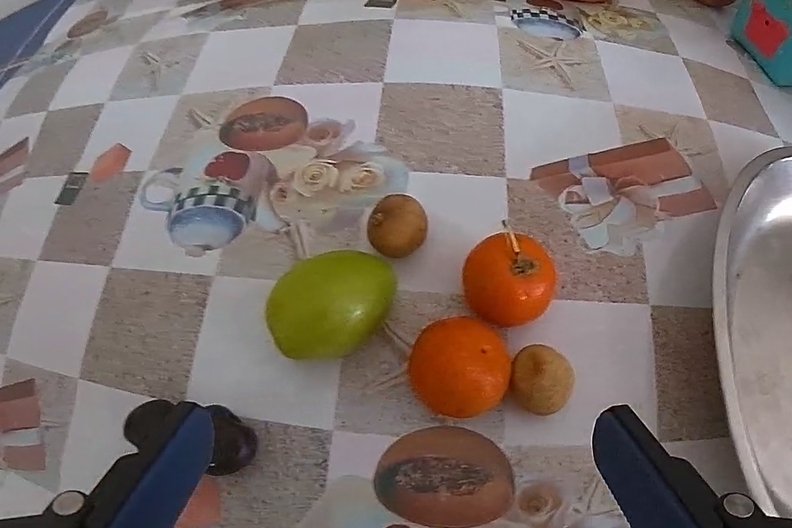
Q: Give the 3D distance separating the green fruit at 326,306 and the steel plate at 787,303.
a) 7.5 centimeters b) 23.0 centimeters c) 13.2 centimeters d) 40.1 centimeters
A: b
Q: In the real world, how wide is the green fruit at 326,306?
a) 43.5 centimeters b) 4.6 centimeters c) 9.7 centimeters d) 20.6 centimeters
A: b
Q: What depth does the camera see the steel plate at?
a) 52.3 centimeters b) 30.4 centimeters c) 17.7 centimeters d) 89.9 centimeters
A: c
